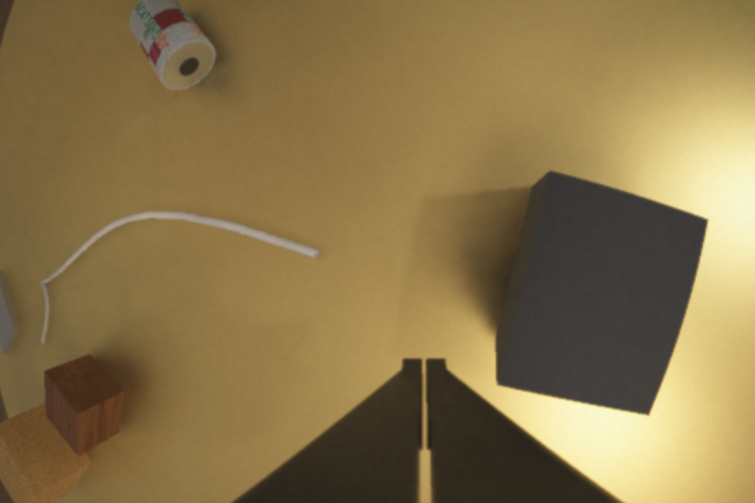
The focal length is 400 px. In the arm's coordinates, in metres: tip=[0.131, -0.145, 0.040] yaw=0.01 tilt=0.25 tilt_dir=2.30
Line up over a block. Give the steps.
Block: pixel (597, 294)
Spot straight below the gripper: (452, 309)
Offset right in the image ≈ 0.049 m
Offset up in the image ≈ 0.017 m
Image right, in the arm's axes = (cos(yaw), sin(yaw)) = (cos(0.01), sin(0.01)) = (1.000, 0.010)
Image up, in the arm's axes = (-sin(yaw), cos(yaw)) = (-0.010, 1.000)
Move = offset right * image right + offset up * image up = 0.049 * (1.000, 0.010) + 0.017 * (-0.010, 1.000) = (0.049, 0.017) m
Goal = tip + move = (0.131, -0.145) + (0.049, 0.017) = (0.180, -0.128) m
Distance to move = sqrt(0.049^2 + 0.017^2) = 0.052 m
Lined up before the move (within 0.02 m)? 0.052 >= 0.02, so no
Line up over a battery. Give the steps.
Battery: pixel (171, 41)
Spot straight below the gripper: (452, 309)
Offset right in the image ≈ -0.133 m
Offset up in the image ≈ 0.136 m
Image right, in the arm's axes = (cos(yaw), sin(yaw)) = (cos(0.01), sin(0.01)) = (1.000, 0.010)
Image up, in the arm's axes = (-sin(yaw), cos(yaw)) = (-0.010, 1.000)
Move = offset right * image right + offset up * image up = -0.133 * (1.000, 0.010) + 0.136 * (-0.010, 1.000) = (-0.134, 0.135) m
Goal = tip + move = (0.131, -0.145) + (-0.134, 0.135) = (-0.003, -0.010) m
Distance to move = sqrt((-0.134)^2 + 0.135^2) = 0.190 m
Lined up before the move (within 0.02 m)? 0.190 >= 0.02, so no
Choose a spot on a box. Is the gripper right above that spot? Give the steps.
Box: pixel (35, 461)
Spot straight below the gripper: (452, 309)
Offset right in the image ≈ -0.341 m
Offset up in the image ≈ -0.138 m
Image right, in the arm's axes = (cos(yaw), sin(yaw)) = (cos(0.01), sin(0.01)) = (1.000, 0.010)
Image up, in the arm's axes = (-sin(yaw), cos(yaw)) = (-0.010, 1.000)
Move = offset right * image right + offset up * image up = -0.341 * (1.000, 0.010) + (-0.138) * (-0.010, 1.000) = (-0.340, -0.141) m
Goal = tip + move = (0.131, -0.145) + (-0.340, -0.141) = (-0.209, -0.286) m
Distance to move = sqrt((-0.340)^2 + (-0.141)^2) = 0.368 m
Lined up (within 0.02 m)? 0.368 >= 0.02, so no
